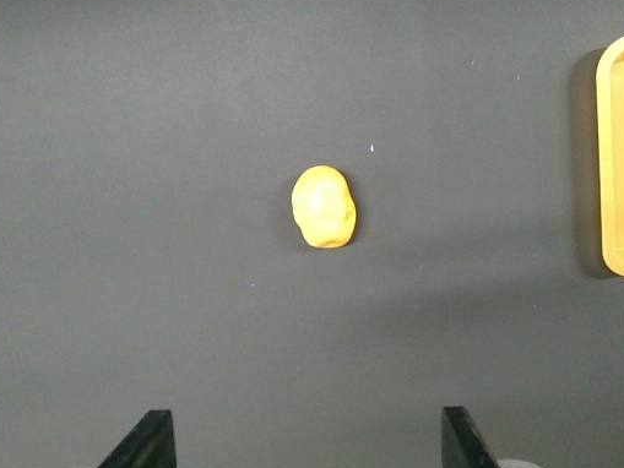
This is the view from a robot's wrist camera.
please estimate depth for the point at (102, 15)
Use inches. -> About 21.3 inches.
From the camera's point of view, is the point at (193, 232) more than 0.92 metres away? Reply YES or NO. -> NO.
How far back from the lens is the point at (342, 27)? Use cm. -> About 52.5 centimetres.
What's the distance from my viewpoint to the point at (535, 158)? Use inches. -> About 21.0 inches.
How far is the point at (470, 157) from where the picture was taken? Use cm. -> About 54.0 centimetres.
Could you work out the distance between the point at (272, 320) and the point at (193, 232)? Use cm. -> About 14.6 centimetres.
